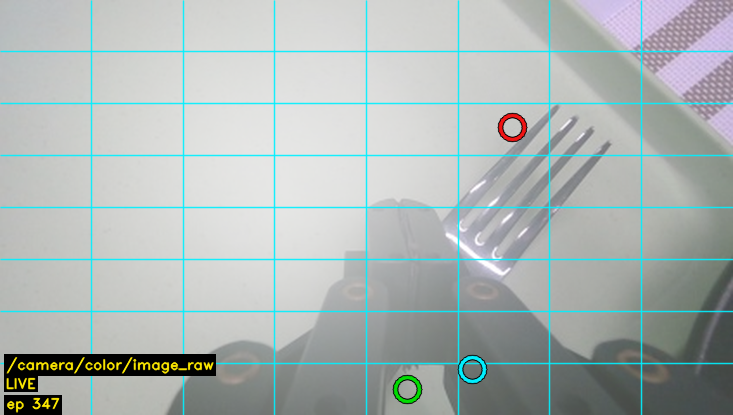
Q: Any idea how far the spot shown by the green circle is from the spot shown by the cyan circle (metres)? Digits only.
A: 0.045
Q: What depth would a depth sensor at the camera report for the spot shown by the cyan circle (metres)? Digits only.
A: 0.061
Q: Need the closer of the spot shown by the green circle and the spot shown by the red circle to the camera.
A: spot shown by the green circle
